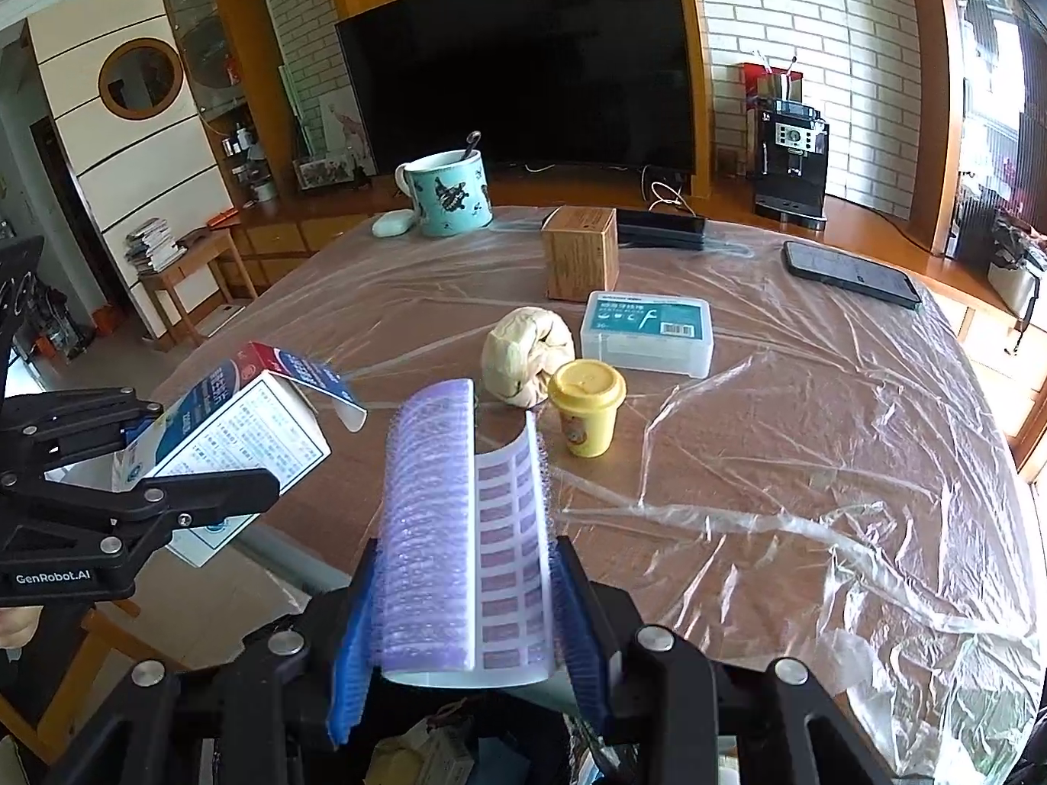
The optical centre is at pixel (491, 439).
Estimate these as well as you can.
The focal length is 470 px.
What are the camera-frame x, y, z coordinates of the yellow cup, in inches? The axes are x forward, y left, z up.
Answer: (8.0, -2.0, 0.6)
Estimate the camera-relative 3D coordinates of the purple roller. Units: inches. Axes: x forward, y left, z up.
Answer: (3.8, 0.3, -0.7)
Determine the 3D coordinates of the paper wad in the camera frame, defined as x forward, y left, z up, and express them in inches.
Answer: (9.3, -1.2, 1.7)
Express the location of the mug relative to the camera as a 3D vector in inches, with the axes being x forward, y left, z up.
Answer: (17.0, 0.9, 10.1)
